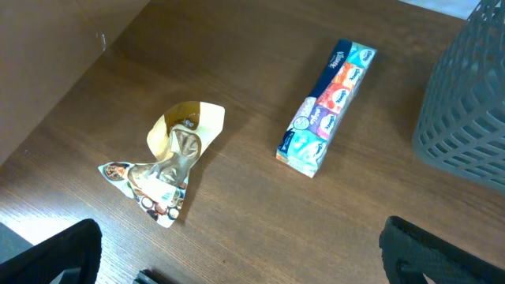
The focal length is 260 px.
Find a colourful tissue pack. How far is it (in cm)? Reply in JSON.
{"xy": [309, 134], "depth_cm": 40.7}
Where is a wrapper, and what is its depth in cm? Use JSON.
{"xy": [151, 182], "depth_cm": 40.7}
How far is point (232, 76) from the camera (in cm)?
53.1
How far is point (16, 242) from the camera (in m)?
0.427
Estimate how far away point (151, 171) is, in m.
0.406
